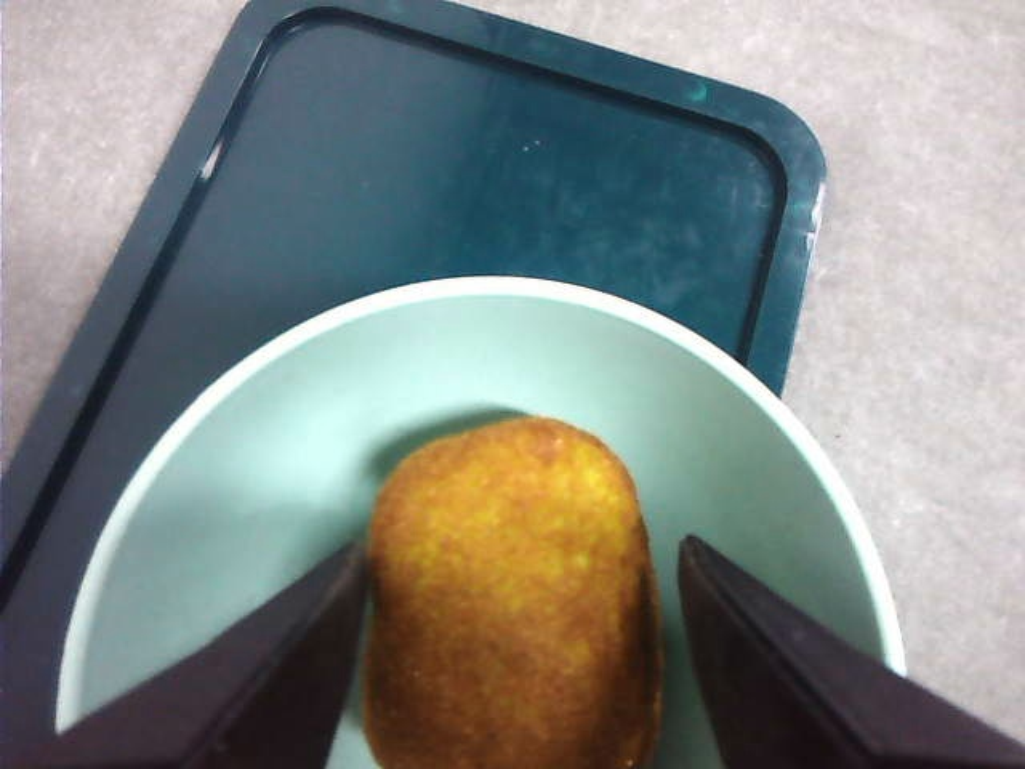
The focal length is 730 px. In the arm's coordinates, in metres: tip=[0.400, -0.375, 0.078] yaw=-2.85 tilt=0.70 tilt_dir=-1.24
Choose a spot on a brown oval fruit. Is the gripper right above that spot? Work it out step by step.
Brown oval fruit: at (514, 611)
Spot straight below the gripper: (530, 560)
Gap right in the image: about -0.002 m
Gap up in the image: about -0.008 m
Image right, in the arm's axes = (cos(yaw), sin(yaw)) = (cos(-2.85), sin(-2.85)) = (-0.958, -0.287)
Image up, in the arm's axes = (-sin(yaw), cos(yaw)) = (0.287, -0.958)
Move = gap right * image right + gap up * image up = -0.002 * (-0.958, -0.287) + (-0.008) * (0.287, -0.958) = (0.000, 0.008) m
New position = tip + move = (0.400, -0.375) + (0.000, 0.008) = (0.400, -0.367) m
Length of the move = sqrt(0.000^2 + 0.008^2) = 0.008 m
Lined up (within 0.02 m)? 0.008 < 0.02, so yes
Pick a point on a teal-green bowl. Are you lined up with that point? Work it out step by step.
Teal-green bowl: at (257, 463)
Spot straight below the gripper: (530, 560)
Gap right in the image: about -0.047 m
Gap up in the image: about 0.017 m
Image right, in the arm's axes = (cos(yaw), sin(yaw)) = (cos(-2.85), sin(-2.85)) = (-0.958, -0.287)
Image up, in the arm's axes = (-sin(yaw), cos(yaw)) = (0.287, -0.958)
Move = gap right * image right + gap up * image up = -0.047 * (-0.958, -0.287) + 0.017 * (0.287, -0.958) = (0.050, -0.003) m
New position = tip + move = (0.400, -0.375) + (0.050, -0.003) = (0.450, -0.378) m
Length of the move = sqrt(0.050^2 + (-0.003)^2) = 0.050 m
Lined up (within 0.02 m)? 0.050 >= 0.02, so no
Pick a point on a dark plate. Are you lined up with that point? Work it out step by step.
Dark plate: at (481, 177)
Spot straight below the gripper: (530, 560)
Gap right in the image: about -0.013 m
Gap up in the image: about 0.105 m
Image right, in the arm's axes = (cos(yaw), sin(yaw)) = (cos(-2.85), sin(-2.85)) = (-0.958, -0.287)
Image up, in the arm's axes = (-sin(yaw), cos(yaw)) = (0.287, -0.958)
Move = gap right * image right + gap up * image up = -0.013 * (-0.958, -0.287) + 0.105 * (0.287, -0.958) = (0.043, -0.097) m
New position = tip + move = (0.400, -0.375) + (0.043, -0.097) = (0.443, -0.472) m
Length of the move = sqrt(0.043^2 + (-0.097)^2) = 0.106 m
Lined up (within 0.02 m)? 0.106 >= 0.02, so no
